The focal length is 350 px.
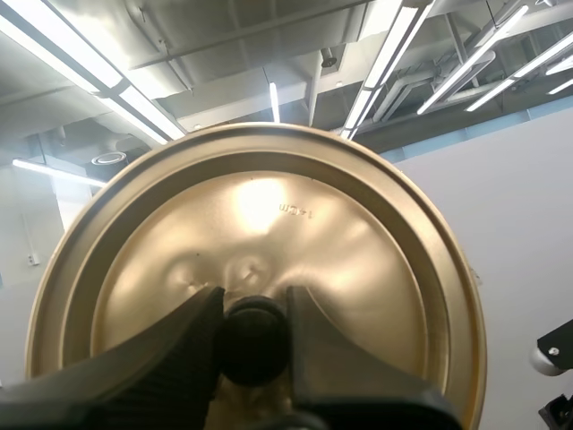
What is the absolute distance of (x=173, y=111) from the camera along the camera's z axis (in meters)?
3.35

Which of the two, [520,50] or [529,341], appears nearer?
[529,341]

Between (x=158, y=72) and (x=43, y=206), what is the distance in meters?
2.69

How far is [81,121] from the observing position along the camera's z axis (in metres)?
3.31

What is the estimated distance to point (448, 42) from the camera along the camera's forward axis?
12.856 ft

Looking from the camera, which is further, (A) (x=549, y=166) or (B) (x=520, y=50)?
(B) (x=520, y=50)

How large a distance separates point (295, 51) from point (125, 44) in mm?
1179

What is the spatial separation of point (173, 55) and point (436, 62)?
3421mm

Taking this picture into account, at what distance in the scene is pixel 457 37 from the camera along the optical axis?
377.8 cm

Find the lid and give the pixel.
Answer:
(358,268)

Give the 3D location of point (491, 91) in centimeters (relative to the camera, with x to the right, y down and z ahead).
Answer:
(270.4, -166.3, 468.8)

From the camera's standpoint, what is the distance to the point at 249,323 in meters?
0.12

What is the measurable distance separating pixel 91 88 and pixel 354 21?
175.2 cm

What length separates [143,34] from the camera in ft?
6.53

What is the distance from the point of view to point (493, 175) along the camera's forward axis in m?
0.57

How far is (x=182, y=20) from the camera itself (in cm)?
196.2

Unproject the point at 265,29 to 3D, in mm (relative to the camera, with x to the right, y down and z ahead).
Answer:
(-174, -1171, 2189)

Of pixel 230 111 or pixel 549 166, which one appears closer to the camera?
pixel 549 166
